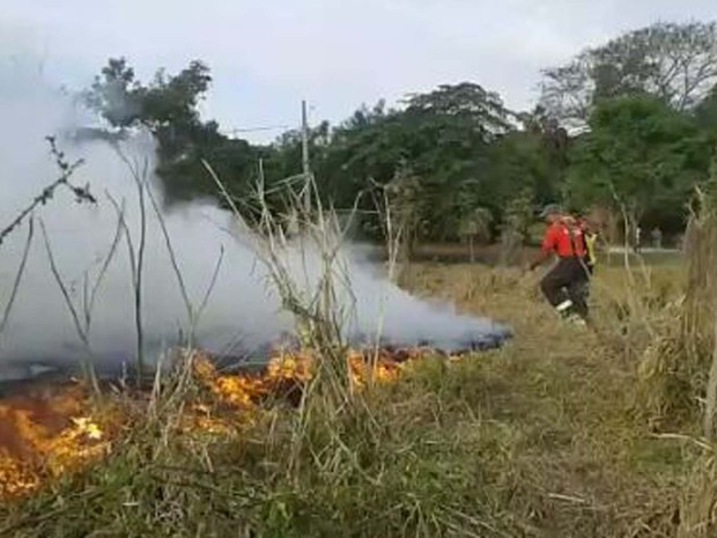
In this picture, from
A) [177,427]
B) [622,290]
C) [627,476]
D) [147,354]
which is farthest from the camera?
[622,290]

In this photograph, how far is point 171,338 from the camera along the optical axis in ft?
26.9

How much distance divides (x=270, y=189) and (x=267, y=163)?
8.19 meters

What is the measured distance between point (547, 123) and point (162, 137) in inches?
698

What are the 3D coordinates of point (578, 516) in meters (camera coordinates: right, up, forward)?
(0.90, -1.01, 4.68)

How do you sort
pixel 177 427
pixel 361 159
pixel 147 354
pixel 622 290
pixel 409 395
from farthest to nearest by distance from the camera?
pixel 361 159, pixel 622 290, pixel 147 354, pixel 409 395, pixel 177 427

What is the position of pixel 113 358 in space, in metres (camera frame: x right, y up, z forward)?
(-1.69, -0.61, 7.94)

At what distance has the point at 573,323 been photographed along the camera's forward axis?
11227mm

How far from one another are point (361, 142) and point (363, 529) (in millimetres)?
19959

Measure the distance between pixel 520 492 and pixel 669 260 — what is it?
11.0 metres

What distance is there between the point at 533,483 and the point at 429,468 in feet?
2.17

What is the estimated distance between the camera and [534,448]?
600 centimetres

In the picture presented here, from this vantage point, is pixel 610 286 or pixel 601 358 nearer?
pixel 601 358

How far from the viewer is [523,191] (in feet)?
76.4

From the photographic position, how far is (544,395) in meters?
7.62

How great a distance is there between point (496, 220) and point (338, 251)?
1891 centimetres

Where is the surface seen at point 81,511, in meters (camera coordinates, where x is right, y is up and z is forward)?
(-0.98, -0.86, 4.09)

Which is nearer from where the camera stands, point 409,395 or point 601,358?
point 409,395

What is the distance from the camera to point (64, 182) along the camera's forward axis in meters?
5.05

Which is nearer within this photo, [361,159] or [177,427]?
[177,427]

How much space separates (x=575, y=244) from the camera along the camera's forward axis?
11727mm

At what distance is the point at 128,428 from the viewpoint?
14.8ft

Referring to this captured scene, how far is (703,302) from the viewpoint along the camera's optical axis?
22.5 ft
